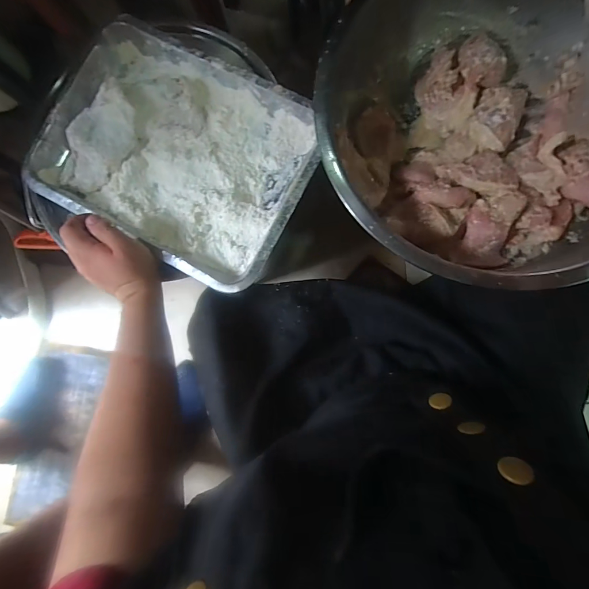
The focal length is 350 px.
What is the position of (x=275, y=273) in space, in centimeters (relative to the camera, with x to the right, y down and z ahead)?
(-4.4, -4.7, 80.1)

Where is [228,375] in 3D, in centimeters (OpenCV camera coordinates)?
(-9.2, 11.3, 49.0)

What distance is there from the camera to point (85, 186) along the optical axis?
0.474m

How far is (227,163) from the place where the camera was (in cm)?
46.4

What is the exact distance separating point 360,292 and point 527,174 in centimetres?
25.9

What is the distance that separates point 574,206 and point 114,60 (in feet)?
2.103

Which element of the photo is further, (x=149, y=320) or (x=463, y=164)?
(x=463, y=164)

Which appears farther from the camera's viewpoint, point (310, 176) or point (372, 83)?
point (372, 83)

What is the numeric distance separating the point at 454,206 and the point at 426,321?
0.492 ft

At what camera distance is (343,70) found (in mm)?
438

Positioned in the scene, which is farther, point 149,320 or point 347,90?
point 347,90

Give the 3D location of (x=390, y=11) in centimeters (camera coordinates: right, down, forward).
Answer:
(12.4, -36.6, 45.7)

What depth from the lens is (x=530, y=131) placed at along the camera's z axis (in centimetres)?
49.4

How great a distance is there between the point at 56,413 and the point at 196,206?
0.757 m

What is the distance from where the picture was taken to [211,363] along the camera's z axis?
20.10 inches

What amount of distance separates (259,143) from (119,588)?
0.461 metres

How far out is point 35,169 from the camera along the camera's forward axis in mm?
458

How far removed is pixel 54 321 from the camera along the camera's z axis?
0.924 m

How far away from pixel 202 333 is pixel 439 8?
0.553 metres

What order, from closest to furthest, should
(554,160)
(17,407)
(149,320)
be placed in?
(149,320) < (554,160) < (17,407)

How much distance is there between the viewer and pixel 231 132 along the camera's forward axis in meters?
0.471

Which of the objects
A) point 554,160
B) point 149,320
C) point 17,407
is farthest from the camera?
point 17,407

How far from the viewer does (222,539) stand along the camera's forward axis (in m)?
0.208
